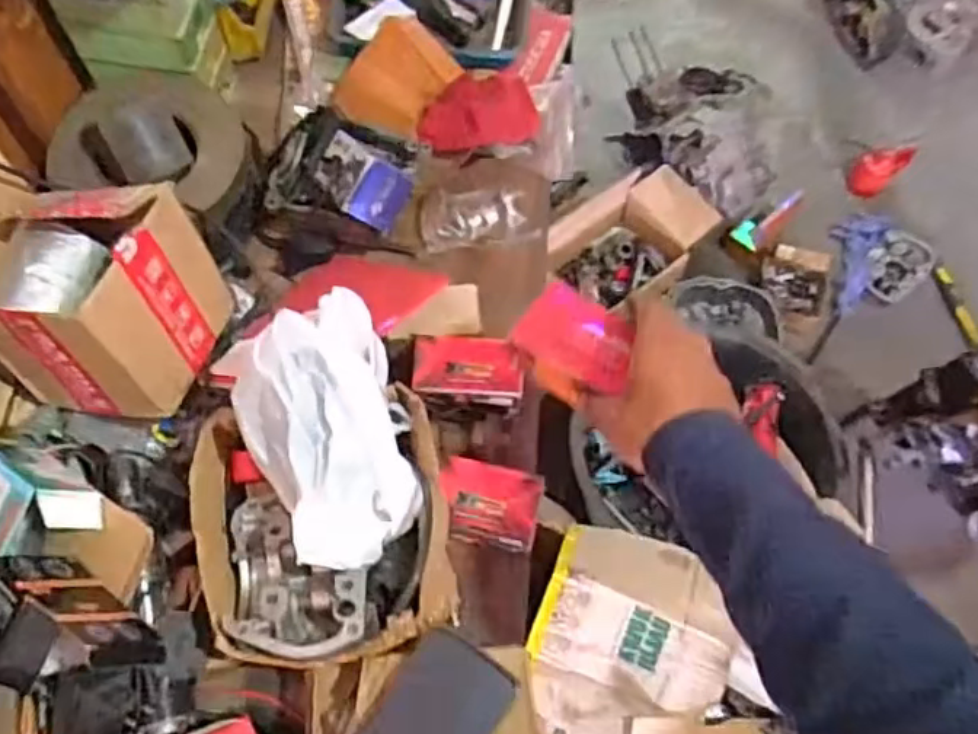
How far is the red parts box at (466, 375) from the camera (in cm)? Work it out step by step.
Opposite edges: (413, 361), (524, 376)
Actual span ≈ 10.5 cm
Span in pixels = sqrt((524 - 413)^2 + (376 - 361)^2) = 112 px
Focal length ≈ 820 px
Distance = focal length * actual span / span in pixels = 820 * 10.5 / 112 = 76.9 cm
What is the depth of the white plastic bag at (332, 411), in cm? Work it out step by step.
Opposite edges: (277, 311), (377, 561)
Actual span ≈ 20.6 cm
Span in pixels = sqrt((377 - 277)^2 + (561 - 311)^2) = 269 px
Distance = focal length * actual span / span in pixels = 820 * 20.6 / 269 = 62.8 cm
